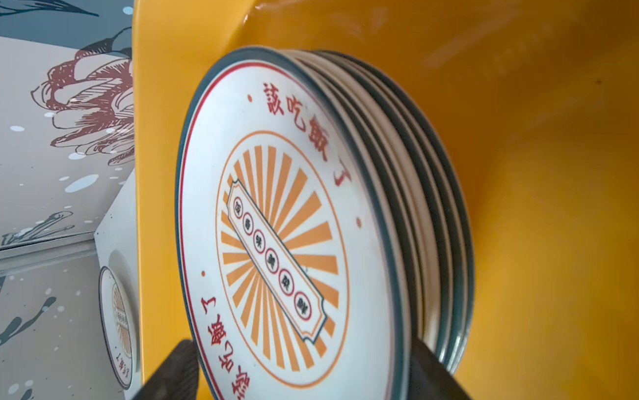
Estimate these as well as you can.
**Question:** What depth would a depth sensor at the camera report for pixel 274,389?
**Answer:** 6.4 in

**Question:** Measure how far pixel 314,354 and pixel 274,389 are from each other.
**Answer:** 1.5 in

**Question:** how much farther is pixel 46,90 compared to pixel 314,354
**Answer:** 5.3 in

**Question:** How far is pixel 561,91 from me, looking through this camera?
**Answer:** 4.4 in

